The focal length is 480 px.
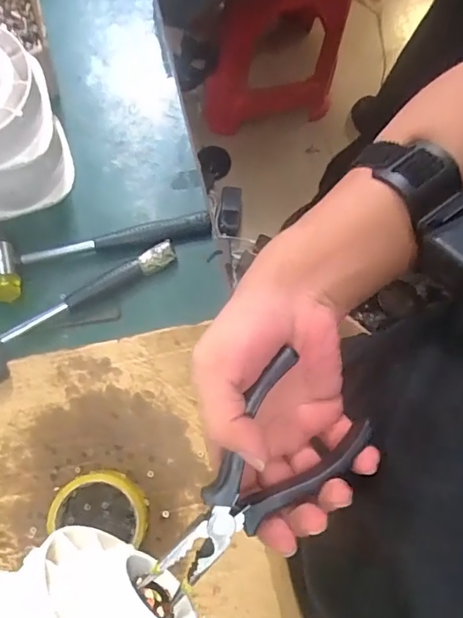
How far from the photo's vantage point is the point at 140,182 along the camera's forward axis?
0.596m

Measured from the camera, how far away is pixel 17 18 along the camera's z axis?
60.9cm

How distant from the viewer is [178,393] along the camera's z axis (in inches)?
20.02

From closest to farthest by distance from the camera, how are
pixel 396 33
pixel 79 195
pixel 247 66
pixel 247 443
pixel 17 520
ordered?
pixel 247 443 → pixel 17 520 → pixel 79 195 → pixel 247 66 → pixel 396 33

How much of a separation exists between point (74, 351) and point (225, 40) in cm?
93.1

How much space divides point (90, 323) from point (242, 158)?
1.060 meters

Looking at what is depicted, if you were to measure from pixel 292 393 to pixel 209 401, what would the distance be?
6.7 centimetres

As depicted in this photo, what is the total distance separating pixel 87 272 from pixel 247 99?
95.6cm

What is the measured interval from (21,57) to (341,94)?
1373 millimetres

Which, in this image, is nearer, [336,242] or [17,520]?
[336,242]

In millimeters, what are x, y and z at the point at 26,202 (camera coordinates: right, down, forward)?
(-238, -123, 548)

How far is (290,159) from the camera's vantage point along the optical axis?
4.956ft

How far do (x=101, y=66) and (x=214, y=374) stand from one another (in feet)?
1.761

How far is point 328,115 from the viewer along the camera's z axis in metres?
1.418

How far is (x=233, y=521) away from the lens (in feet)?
0.827

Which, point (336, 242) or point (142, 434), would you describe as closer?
point (336, 242)

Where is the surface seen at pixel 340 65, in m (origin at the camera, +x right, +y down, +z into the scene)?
(0.327, -0.742, 1.585)

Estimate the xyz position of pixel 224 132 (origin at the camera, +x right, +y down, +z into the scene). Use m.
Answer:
(-0.024, -0.493, 1.405)

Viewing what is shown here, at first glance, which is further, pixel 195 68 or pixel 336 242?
pixel 195 68

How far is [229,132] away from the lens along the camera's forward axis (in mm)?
1408

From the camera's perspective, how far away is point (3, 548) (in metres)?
0.449

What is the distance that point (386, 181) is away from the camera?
0.965ft

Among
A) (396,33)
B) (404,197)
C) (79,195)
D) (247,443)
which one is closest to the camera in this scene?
(247,443)
